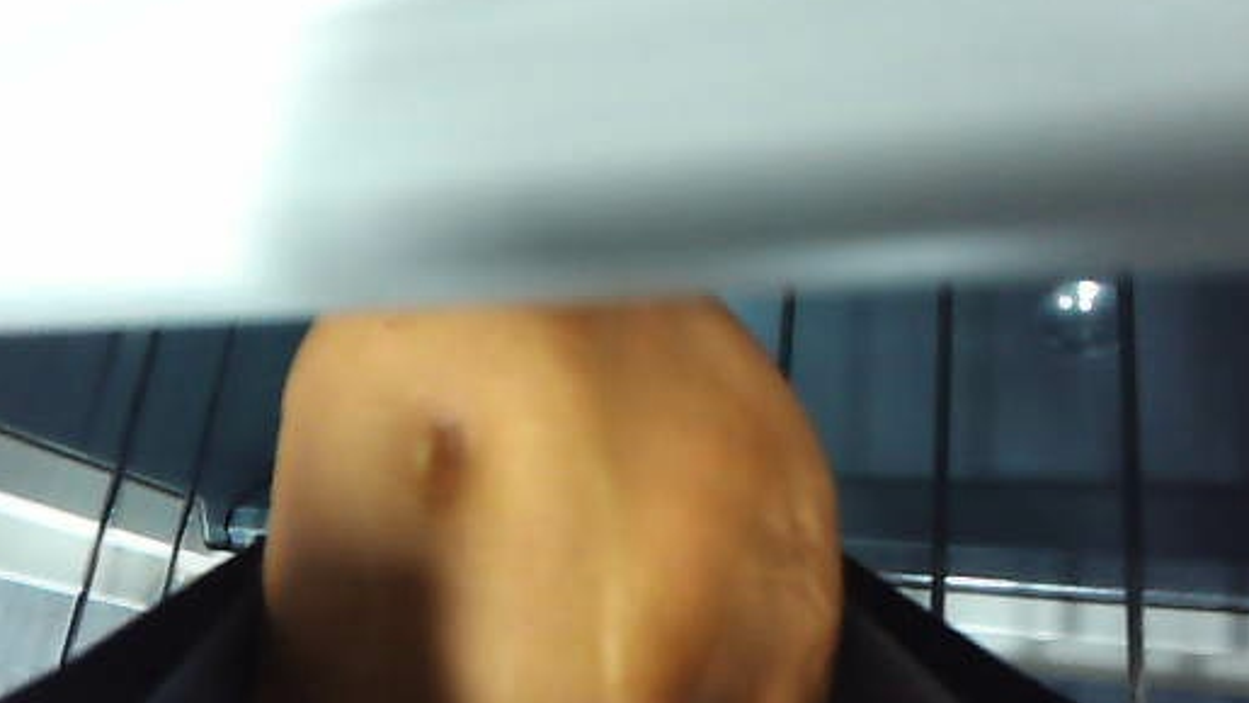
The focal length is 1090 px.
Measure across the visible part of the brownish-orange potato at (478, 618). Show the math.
True size ≈ 5.3 cm
Edges: (272, 618), (837, 618)
Apparent size = 837 - 272 = 565 px
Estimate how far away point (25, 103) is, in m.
0.072
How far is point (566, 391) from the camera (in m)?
0.092
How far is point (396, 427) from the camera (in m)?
0.095
